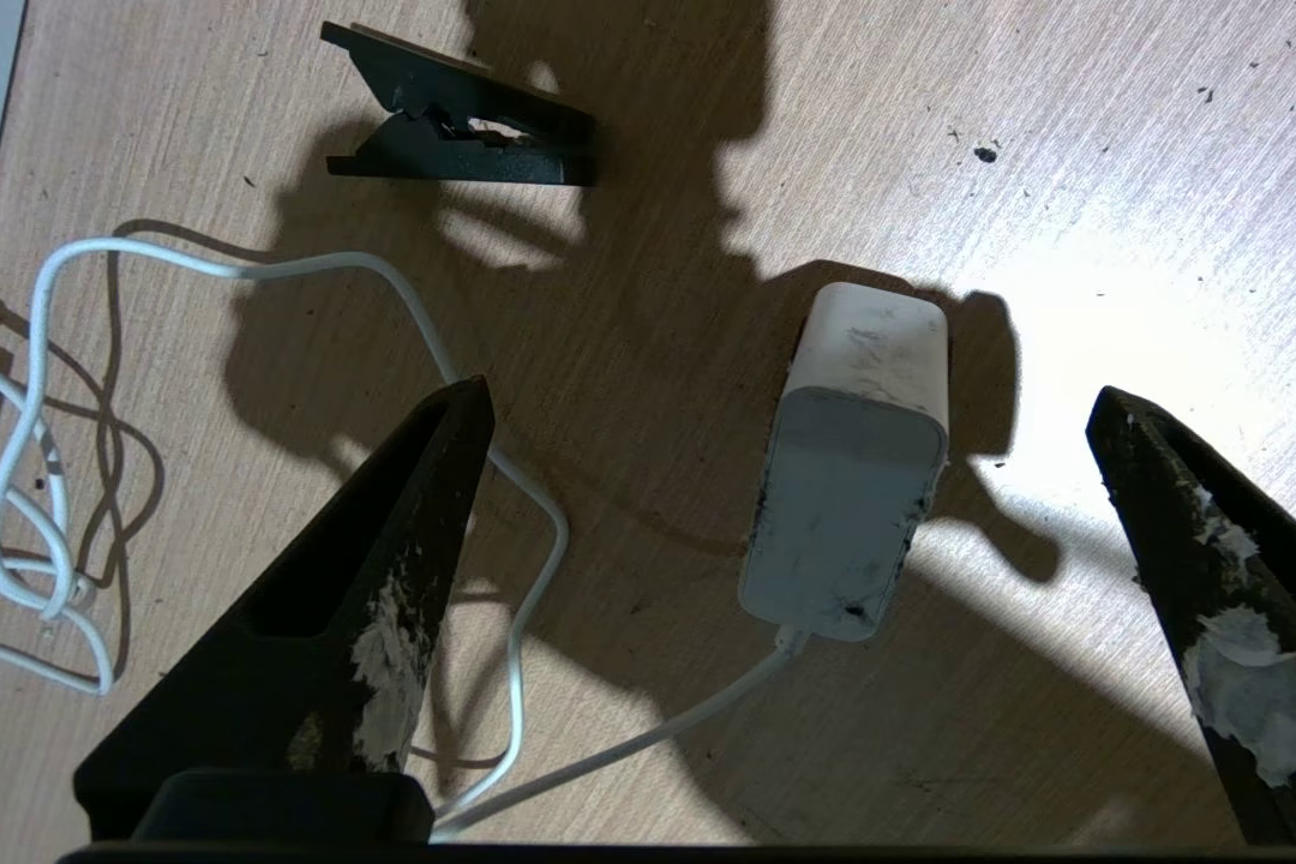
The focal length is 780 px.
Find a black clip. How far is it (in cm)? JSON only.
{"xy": [462, 126], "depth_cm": 19.3}
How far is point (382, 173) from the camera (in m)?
0.203
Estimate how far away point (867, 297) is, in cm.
18.0
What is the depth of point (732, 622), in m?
0.230
